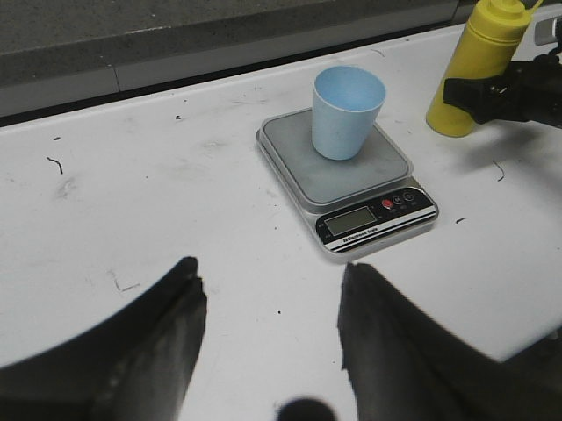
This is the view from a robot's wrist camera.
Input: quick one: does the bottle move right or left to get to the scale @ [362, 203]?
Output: Left.
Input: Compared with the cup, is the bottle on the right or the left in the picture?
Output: Right.
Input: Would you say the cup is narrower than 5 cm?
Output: No.
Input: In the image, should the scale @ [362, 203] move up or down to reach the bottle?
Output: Up.
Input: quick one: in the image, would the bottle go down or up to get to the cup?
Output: Down.
